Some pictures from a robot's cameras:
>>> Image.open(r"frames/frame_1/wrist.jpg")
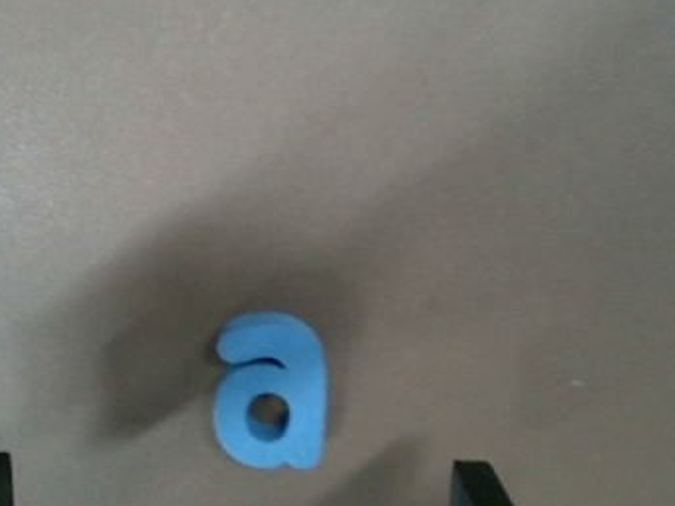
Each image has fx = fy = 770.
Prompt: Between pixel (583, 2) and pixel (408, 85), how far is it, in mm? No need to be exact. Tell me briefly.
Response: The straight-line distance between pixel (408, 85) and pixel (583, 2) is 38 mm.

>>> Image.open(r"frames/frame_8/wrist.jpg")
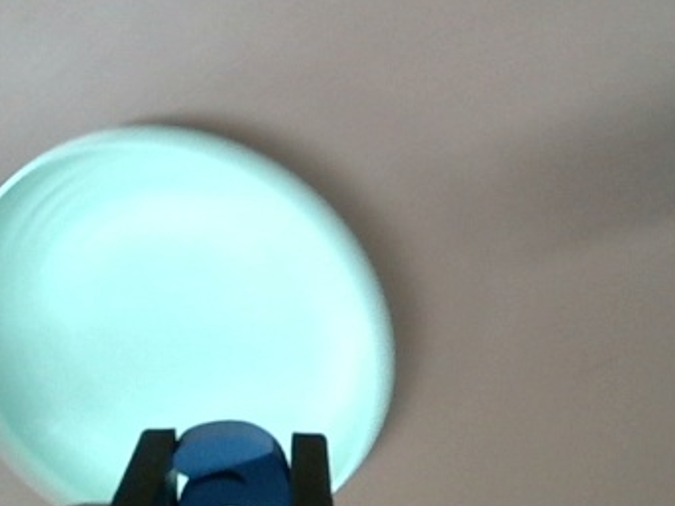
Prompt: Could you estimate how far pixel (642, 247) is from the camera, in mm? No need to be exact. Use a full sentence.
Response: From the look of it, pixel (642, 247) is 318 mm from the camera.

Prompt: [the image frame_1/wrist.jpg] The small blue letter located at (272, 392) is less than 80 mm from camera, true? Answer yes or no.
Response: No

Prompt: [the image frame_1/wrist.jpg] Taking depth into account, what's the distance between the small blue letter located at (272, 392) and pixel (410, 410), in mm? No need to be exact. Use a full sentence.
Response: The direct distance between the small blue letter located at (272, 392) and pixel (410, 410) works out to 31 mm.

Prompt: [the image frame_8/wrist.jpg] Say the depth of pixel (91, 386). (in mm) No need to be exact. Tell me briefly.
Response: In camera coordinates, pixel (91, 386) has a depth of 369 mm.

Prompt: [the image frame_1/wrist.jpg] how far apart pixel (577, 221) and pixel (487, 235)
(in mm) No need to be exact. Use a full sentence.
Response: A straight line from pixel (577, 221) to pixel (487, 235) would be 19 mm long.

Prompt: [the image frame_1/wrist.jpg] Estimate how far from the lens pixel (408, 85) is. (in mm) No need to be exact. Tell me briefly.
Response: From the lens, pixel (408, 85) is about 155 mm away.

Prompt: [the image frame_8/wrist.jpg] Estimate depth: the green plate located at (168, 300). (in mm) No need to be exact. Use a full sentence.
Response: Relative to the camera, the green plate located at (168, 300) sits at a depth of 347 mm.

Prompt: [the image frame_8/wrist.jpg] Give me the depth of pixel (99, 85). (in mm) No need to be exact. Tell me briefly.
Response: The z-distance from the camera to pixel (99, 85) is 321 mm.

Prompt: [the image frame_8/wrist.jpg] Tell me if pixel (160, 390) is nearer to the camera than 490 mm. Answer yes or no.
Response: Yes

